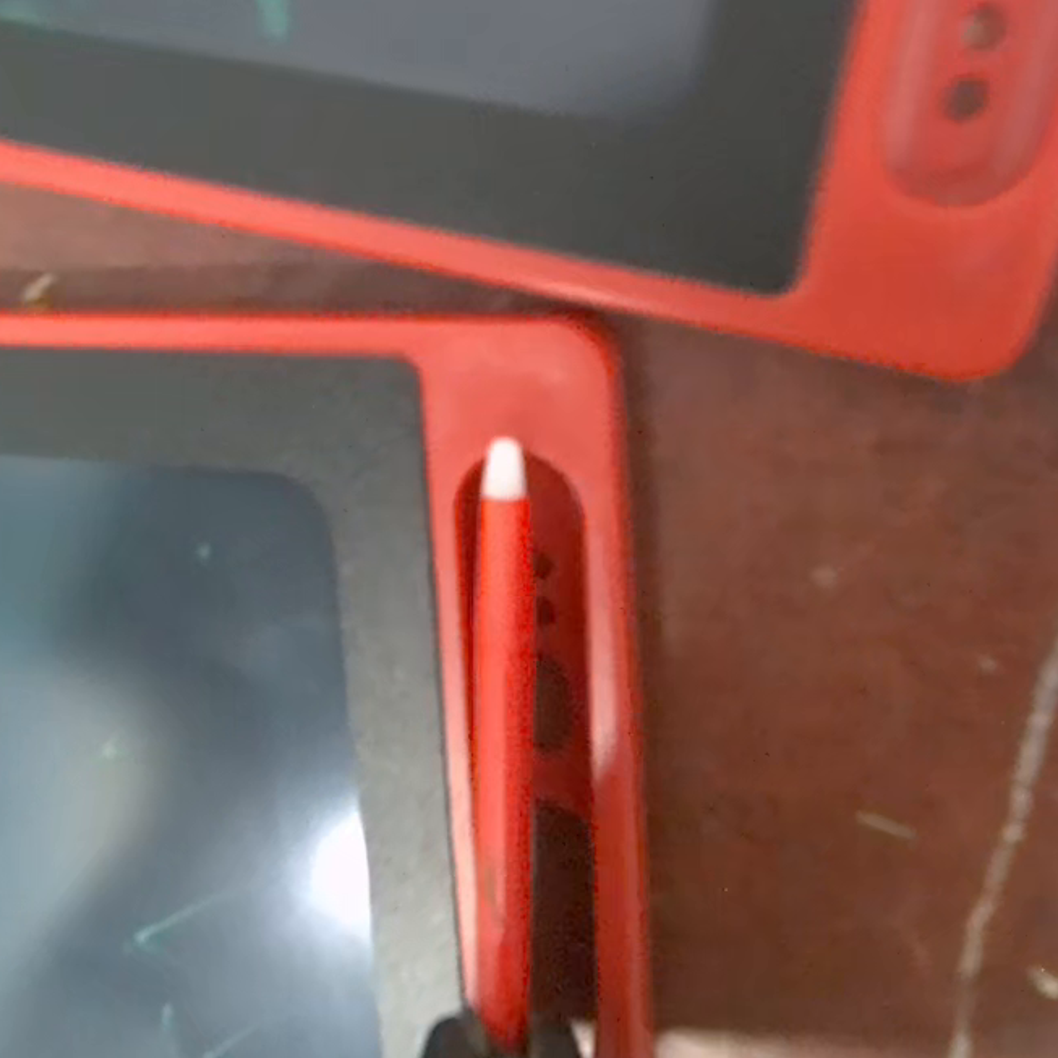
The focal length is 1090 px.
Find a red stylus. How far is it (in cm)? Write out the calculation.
Pixel: (504, 639)
Opposite edges: (497, 1042), (507, 439)
Apparent span = sqrt((507 - 497)^2 + (1042 - 439)^2) = 603 px
Real span ≈ 4.5 cm
Distance from the camera = focal length * real span / apparent span = 1090 * 4.5 / 603 = 8.1 cm
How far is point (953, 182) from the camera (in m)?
0.07
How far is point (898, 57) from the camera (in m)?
0.07
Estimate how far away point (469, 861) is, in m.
0.10
